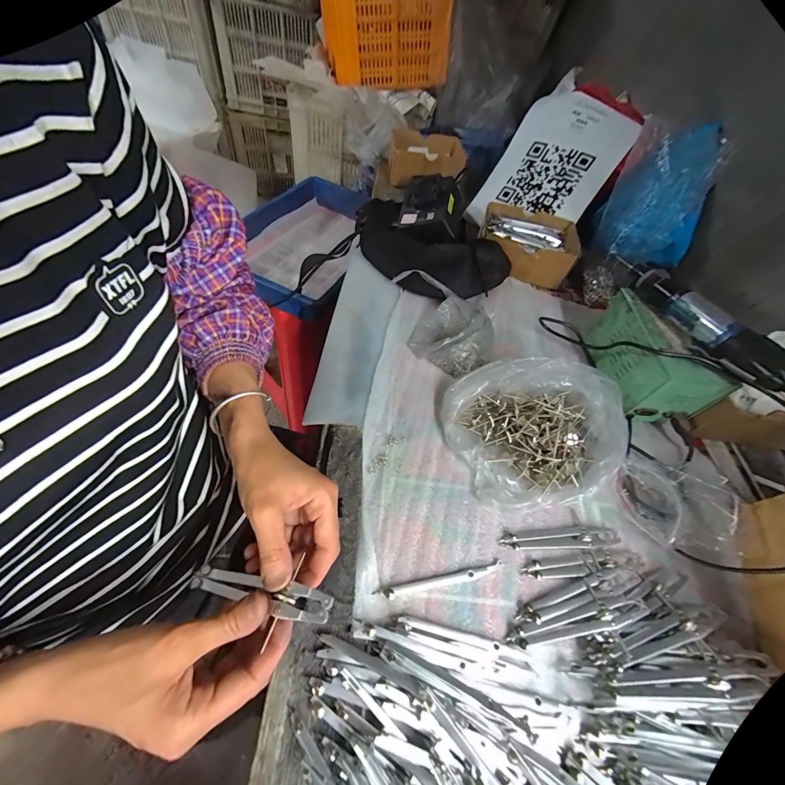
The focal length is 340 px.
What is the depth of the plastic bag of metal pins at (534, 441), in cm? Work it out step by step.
Endpoints: (442, 430), (628, 430)
Actual size ~ 21.9 cm
Size in the image = 628 - 442 = 186 px
Depth = focal length * actual size / size in the image = 340 * 21.9 / 186 = 40.0 cm
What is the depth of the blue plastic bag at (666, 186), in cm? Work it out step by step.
Endpoints: (684, 128), (632, 264)
Actual size ~ 24.9 cm
Size in the image = sqrt((684 - 632)**2 + (264 - 128)**2) = 146 px
Depth = focal length * actual size / size in the image = 340 * 24.9 / 146 = 58.0 cm
